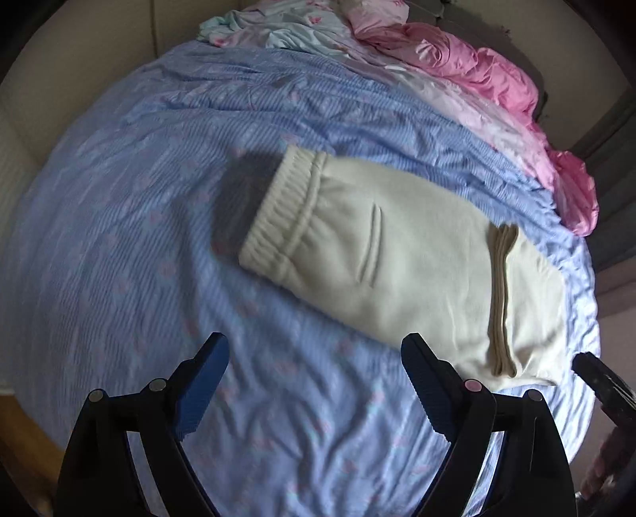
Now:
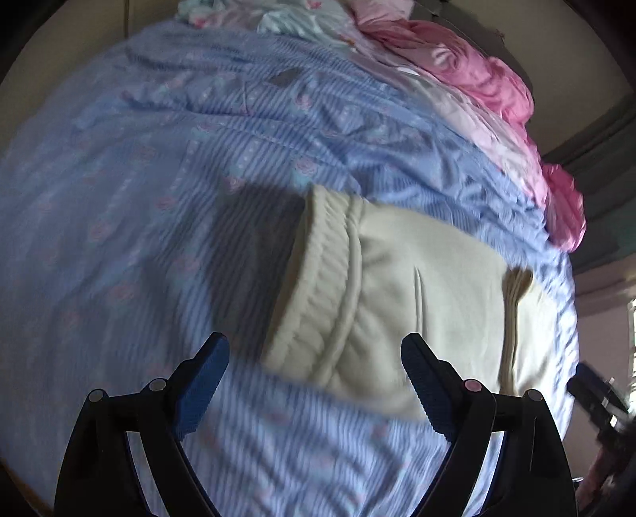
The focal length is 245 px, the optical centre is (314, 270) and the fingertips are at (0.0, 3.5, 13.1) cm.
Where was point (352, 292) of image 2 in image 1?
[308, 206]
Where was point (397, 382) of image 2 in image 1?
[348, 282]
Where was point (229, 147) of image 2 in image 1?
[236, 129]
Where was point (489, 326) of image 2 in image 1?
[470, 272]
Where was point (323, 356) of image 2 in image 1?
[282, 248]
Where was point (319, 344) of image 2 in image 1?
[280, 240]
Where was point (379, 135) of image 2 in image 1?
[355, 116]
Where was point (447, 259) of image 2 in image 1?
[412, 200]
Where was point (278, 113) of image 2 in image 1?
[274, 106]
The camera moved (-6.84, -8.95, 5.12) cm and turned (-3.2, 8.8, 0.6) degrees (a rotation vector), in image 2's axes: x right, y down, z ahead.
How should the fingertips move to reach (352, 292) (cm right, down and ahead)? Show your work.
In image 1: (308, 206)
Lens distortion: small
Without the rotation = (308, 206) rotated by (3.2, -8.8, -0.6) degrees = (269, 190)
Shift in y = 190 - 292 = -102 px
Pixels from centre = 190 - 270 = -80 px
Depth = (focal length * move down - pixels from centre * move ahead) / shift = (245 * (-8.95) - (-80) * 5.12) / (-102) = (-2192.75 - (-409.6)) / (-102) = -1783.15 / (-102) = 17.5 cm
Right of the camera = (x - centre x) * depth / focal length = (352 - 314) * 17.5 / 245 = 2.7 cm
Down from the camera = (y - centre y) * depth / focal length = (292 - 270) * 17.5 / 245 = 1.6 cm
From the fingertips = (right, down, depth) - fingertips = (2.7, 1.6, 17.5) - (0.0, 3.5, 13.1) = (2.7, -1.9, 4.4) cm
Between the fingers? no
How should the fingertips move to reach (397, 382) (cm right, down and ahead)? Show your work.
In image 1: (348, 282)
Lens distortion: too large to triangulate
Depth by eye ≈ 17.1 cm
Right of the camera ≈ 6.5 cm
Down from the camera ≈ 8.9 cm
From the fingertips = (right, down, depth) - fingertips = (6.5, 8.9, 17.1) - (0.0, 3.5, 13.1) = (6.5, 5.4, 4.0) cm
Between the fingers? no
